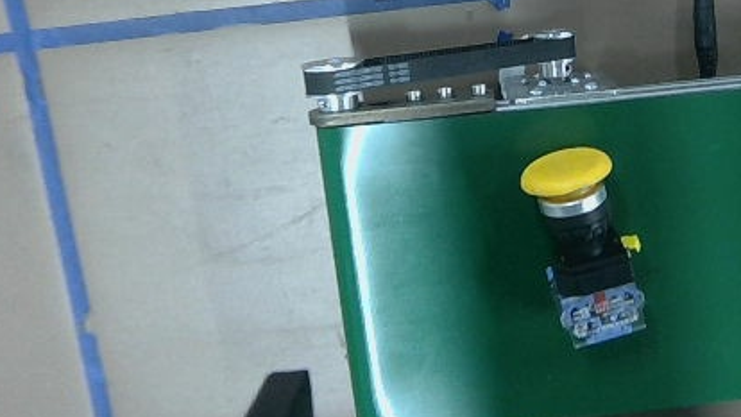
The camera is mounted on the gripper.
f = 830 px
Before I go further, how long is the yellow button seen at 564,172? (Unit: centimetres)
4.0 cm
